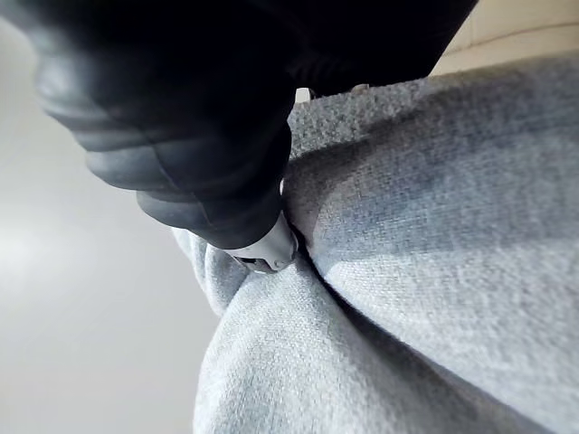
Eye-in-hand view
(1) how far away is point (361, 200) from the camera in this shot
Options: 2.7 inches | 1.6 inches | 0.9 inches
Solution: 2.7 inches
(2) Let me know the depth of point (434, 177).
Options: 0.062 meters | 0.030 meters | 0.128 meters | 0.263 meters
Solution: 0.062 meters
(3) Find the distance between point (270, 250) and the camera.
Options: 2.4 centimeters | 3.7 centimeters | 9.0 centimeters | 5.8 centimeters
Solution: 9.0 centimeters
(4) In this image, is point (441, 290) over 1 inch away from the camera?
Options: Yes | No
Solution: Yes
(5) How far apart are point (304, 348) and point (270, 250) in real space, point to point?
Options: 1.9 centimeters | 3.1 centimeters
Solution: 3.1 centimeters
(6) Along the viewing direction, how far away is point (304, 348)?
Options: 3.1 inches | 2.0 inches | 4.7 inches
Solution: 3.1 inches
